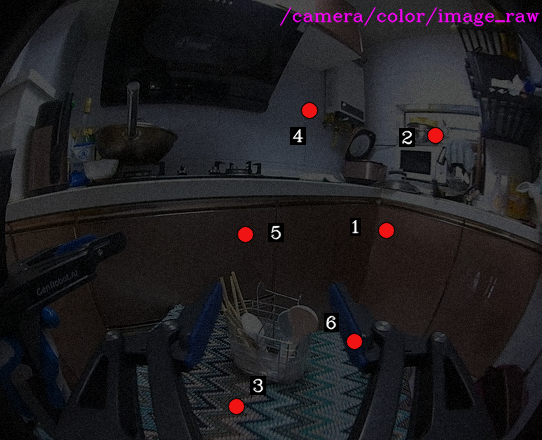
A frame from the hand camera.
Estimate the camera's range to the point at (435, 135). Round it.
102 centimetres.
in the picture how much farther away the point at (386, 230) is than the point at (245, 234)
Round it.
34 centimetres.
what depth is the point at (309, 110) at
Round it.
125 centimetres.
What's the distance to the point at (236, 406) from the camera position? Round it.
25 centimetres.
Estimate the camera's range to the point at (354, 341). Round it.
8 centimetres.
